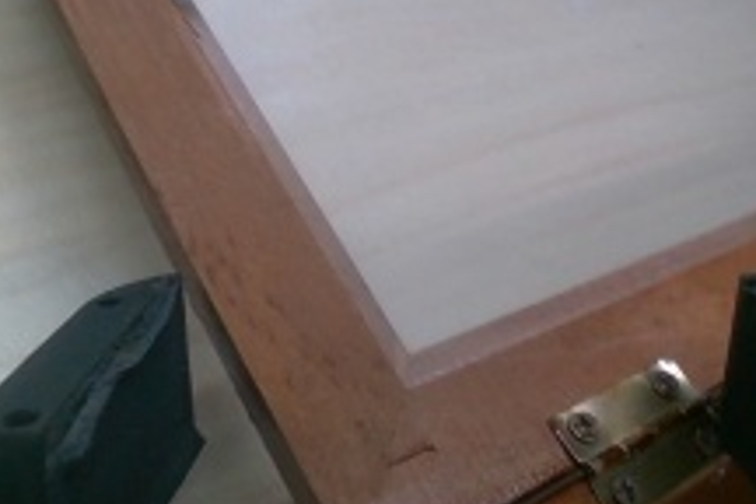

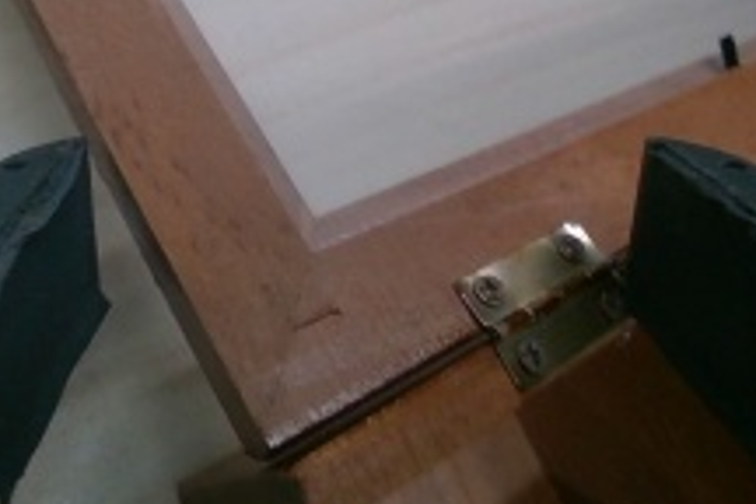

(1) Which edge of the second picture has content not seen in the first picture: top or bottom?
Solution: bottom
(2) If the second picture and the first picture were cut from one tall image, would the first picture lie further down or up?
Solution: up
